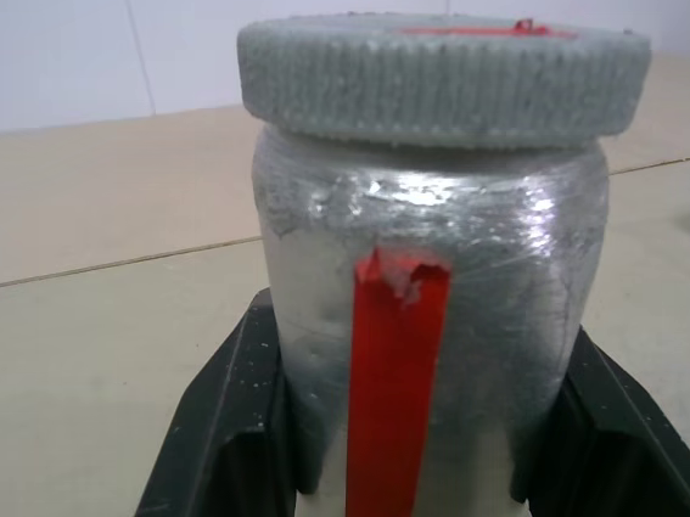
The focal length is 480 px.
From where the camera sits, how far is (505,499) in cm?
6.8

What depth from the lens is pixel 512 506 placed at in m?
0.070

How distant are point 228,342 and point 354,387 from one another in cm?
2.3

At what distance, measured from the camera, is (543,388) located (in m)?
0.061

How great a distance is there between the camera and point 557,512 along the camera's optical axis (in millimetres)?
65

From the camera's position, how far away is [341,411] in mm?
61

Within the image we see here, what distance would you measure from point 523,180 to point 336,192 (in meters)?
0.021

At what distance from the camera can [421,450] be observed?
2.36 inches

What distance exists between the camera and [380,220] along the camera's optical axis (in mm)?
55

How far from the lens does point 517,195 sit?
0.054 m

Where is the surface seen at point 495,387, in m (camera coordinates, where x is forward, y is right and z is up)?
(0.058, 0.018, -0.016)

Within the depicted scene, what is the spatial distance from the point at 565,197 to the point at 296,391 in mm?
42

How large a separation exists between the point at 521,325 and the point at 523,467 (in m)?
0.025

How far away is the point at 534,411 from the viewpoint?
0.203 feet

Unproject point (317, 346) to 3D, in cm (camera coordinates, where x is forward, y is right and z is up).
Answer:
(5.9, -0.3, -1.1)

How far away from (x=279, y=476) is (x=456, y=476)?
0.077ft

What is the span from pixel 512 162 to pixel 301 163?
0.025 meters

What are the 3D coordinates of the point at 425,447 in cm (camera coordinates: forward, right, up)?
(6.0, 1.0, -2.4)
